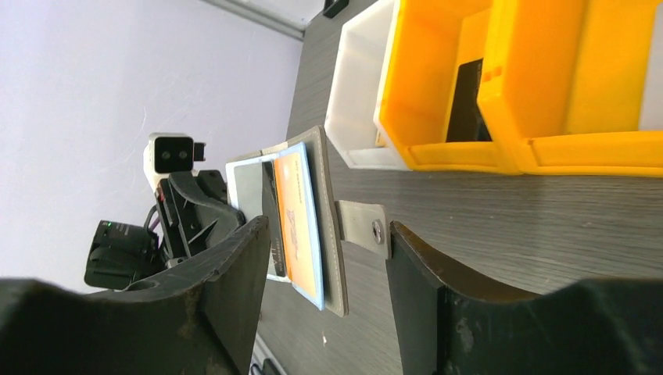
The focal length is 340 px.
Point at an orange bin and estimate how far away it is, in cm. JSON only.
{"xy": [567, 55], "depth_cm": 24.0}
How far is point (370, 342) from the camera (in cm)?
39.9
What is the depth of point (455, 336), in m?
0.07
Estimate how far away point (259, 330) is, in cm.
72.9
